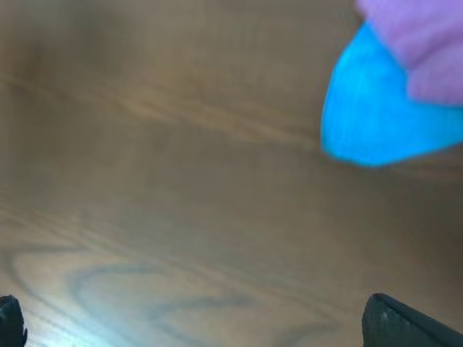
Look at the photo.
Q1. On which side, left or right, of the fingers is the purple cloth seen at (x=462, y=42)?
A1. right

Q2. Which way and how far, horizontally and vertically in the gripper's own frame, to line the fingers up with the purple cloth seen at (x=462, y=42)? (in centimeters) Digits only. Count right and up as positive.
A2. (28.9, 6.3)

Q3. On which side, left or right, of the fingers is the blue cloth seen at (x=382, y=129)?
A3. right

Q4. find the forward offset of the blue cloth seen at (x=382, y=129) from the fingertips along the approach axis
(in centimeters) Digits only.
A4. 32.3

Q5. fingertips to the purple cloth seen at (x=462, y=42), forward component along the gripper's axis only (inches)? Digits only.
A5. 13.1

